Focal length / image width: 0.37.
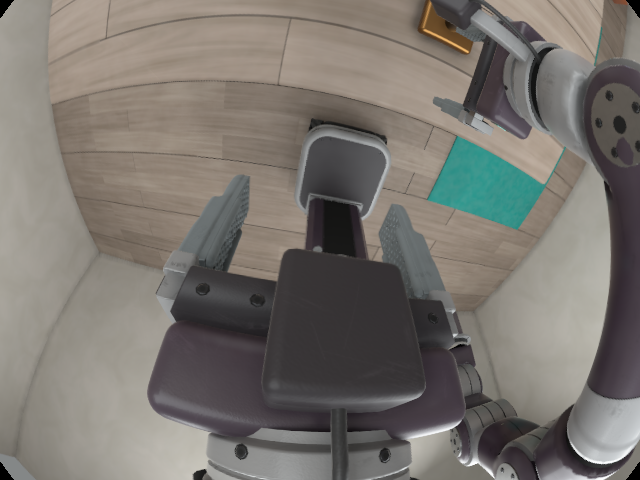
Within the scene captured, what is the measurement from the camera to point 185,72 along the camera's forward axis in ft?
0.98

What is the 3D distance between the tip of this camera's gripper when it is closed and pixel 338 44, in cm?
31.7

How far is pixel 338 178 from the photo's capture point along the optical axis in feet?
3.37

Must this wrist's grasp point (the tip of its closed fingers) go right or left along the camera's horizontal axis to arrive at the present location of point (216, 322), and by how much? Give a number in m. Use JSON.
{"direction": "left", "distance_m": 0.028}

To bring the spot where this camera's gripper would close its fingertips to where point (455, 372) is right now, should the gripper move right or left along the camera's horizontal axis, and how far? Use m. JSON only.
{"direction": "right", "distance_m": 0.045}

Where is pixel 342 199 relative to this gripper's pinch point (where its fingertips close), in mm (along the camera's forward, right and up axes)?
(936, 107, 168)

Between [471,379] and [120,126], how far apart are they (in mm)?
1974

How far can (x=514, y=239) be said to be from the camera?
1555 millimetres

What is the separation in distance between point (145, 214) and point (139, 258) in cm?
65.4

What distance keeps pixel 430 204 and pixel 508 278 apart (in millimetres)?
1499

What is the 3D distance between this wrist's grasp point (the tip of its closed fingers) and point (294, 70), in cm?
30.3

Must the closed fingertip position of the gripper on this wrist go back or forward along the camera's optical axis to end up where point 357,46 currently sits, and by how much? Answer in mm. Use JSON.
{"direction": "forward", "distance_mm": 127}

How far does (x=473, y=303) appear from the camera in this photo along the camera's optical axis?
219.6 centimetres

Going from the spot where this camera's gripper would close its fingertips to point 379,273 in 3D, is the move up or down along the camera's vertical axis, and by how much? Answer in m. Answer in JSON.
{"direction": "down", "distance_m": 0.031}

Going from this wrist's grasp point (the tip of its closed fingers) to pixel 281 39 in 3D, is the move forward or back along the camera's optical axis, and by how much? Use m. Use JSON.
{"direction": "forward", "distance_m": 0.120}

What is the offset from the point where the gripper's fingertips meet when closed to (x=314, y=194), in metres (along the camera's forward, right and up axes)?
(0.921, -0.025, 0.189)

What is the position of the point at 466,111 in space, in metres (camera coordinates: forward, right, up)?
(0.168, 0.138, 0.121)

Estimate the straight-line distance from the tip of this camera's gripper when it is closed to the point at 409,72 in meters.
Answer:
0.34

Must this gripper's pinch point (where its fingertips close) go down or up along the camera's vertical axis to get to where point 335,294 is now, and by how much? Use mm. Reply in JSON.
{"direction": "down", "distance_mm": 35}

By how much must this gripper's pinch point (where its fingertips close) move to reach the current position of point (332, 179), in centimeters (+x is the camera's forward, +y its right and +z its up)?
(87.5, 5.7, 24.9)
